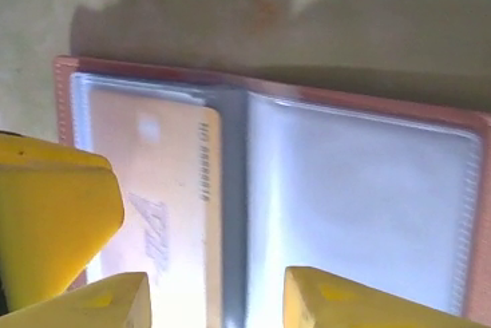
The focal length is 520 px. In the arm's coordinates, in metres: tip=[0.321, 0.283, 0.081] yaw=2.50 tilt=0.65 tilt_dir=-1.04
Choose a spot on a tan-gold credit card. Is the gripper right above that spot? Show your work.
Tan-gold credit card: at (162, 190)
Going straight down, the gripper lands at: (336, 192)
Gap right in the image ≈ -0.057 m
Gap up in the image ≈ -0.010 m
Image right, in the arm's axes = (cos(yaw), sin(yaw)) = (cos(2.50), sin(2.50)) = (-0.801, 0.598)
Image up, in the arm's axes = (-sin(yaw), cos(yaw)) = (-0.598, -0.801)
Move = gap right * image right + gap up * image up = -0.057 * (-0.801, 0.598) + (-0.010) * (-0.598, -0.801) = (0.052, -0.026) m
New position = tip + move = (0.321, 0.283) + (0.052, -0.026) = (0.373, 0.257) m
Length of the move = sqrt(0.052^2 + (-0.026)^2) = 0.058 m
Lined up (within 0.02 m)? 0.058 >= 0.02, so no
